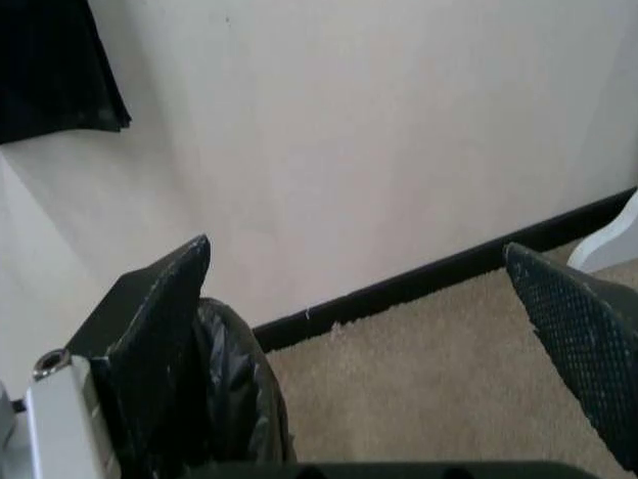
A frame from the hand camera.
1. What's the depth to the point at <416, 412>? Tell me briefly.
Close to 503 mm.
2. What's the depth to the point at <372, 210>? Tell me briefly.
Close to 551 mm.
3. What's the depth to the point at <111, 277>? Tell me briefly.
Close to 545 mm.
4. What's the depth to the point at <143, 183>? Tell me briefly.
Close to 492 mm.
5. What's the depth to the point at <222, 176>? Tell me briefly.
Close to 501 mm.
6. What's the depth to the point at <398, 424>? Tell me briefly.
Close to 500 mm.
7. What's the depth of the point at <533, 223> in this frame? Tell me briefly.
596 mm, roughly.
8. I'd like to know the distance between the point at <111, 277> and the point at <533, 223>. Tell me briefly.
Approximately 737 mm.
